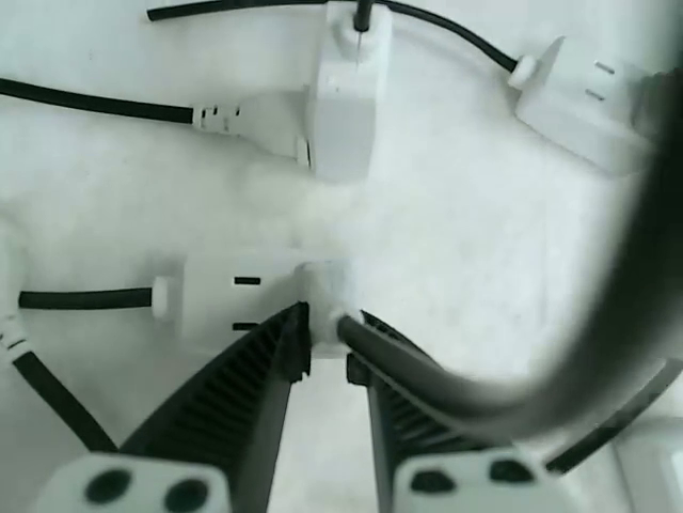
The camera sees the surface at (x=490, y=28) at a depth of 0.176m.
The camera sees the surface at (x=497, y=29) at a depth of 0.176m.
The camera sees the surface at (x=27, y=497) at a depth of 0.129m.
The camera sees the surface at (x=253, y=405) at a depth of 0.094m.
The camera sees the surface at (x=631, y=55) at a depth of 0.184m.
The camera sees the surface at (x=509, y=207) at a depth of 0.166m.
The camera sees the surface at (x=266, y=59) at a depth of 0.161m.
The distance of the surface at (x=266, y=59) from the surface at (x=631, y=55) is about 0.137m.
